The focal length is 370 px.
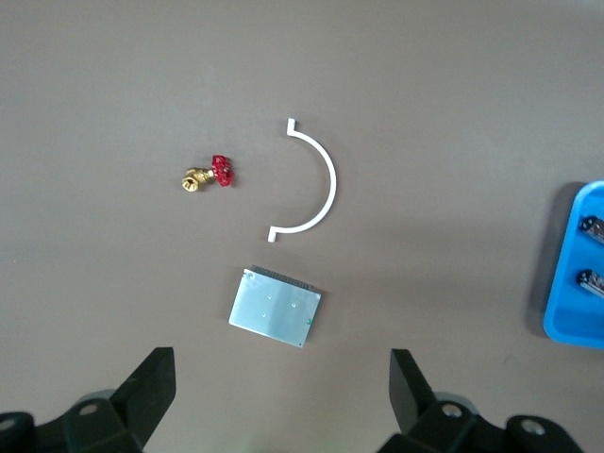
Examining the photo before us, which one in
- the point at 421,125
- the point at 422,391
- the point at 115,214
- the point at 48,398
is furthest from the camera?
the point at 48,398

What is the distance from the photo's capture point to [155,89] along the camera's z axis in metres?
0.589

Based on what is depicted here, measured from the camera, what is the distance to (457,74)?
1.848 feet

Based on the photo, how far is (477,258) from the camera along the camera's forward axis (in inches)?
23.82

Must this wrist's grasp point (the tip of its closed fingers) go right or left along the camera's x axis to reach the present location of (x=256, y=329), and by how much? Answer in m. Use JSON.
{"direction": "left", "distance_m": 0.070}

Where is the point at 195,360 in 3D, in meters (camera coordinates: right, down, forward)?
(-0.197, 0.235, 0.657)

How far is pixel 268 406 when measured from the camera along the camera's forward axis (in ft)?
2.178

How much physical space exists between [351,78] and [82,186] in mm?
483

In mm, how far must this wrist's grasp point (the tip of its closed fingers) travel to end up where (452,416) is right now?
82

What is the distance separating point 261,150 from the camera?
596mm

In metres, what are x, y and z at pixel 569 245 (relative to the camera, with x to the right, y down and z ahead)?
(0.408, 0.024, 0.560)

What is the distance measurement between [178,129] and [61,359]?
475 mm

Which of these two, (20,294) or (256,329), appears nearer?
(256,329)

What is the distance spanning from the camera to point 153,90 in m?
0.589

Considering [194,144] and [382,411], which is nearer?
[194,144]

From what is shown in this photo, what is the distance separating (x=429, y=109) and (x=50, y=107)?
2.032ft

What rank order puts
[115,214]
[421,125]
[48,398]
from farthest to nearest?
1. [48,398]
2. [115,214]
3. [421,125]

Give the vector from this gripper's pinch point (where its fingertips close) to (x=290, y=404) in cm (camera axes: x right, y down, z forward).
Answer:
(-1.7, 25.4, 49.7)

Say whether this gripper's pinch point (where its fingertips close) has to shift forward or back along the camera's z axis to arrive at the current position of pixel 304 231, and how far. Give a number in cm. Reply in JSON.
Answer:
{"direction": "forward", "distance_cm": 44.9}

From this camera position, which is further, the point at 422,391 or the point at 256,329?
the point at 256,329

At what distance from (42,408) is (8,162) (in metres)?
0.456

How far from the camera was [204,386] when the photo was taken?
2.177 feet

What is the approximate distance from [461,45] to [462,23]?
3.3 cm

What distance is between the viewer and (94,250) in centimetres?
63.5

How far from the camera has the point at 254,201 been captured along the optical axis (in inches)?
24.00

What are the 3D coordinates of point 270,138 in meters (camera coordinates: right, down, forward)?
(-0.056, -0.149, 0.592)

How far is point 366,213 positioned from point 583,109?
0.369 meters
